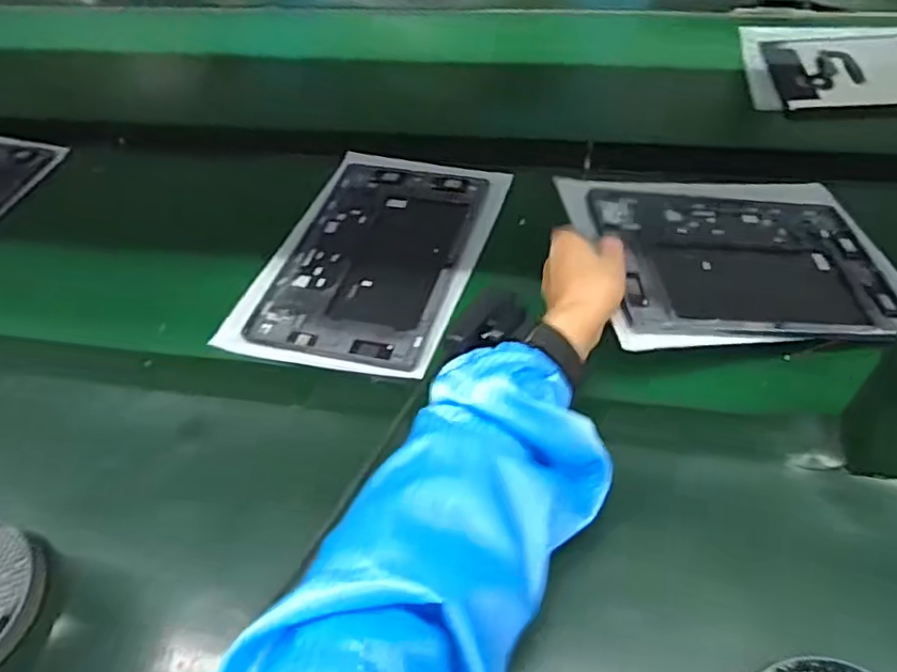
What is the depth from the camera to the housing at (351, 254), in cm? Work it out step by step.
Edges: (244, 337), (490, 183)
Actual size across the view ≈ 28.6 cm
Size in the image = sqrt((490 - 244)^2 + (337 - 183)^2) = 290 px
Focal length ≈ 650 px
Depth = focal length * actual size / size in the image = 650 * 28.6 / 290 = 64.1 cm
